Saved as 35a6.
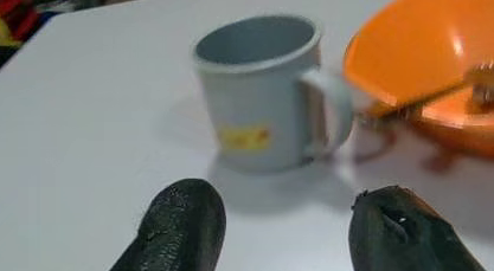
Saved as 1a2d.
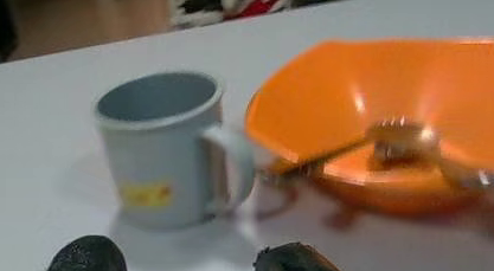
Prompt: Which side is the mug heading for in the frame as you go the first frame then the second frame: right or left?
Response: left

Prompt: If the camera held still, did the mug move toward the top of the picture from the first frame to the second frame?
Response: no

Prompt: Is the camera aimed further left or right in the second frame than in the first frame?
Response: right

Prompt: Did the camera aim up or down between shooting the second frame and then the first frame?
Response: down

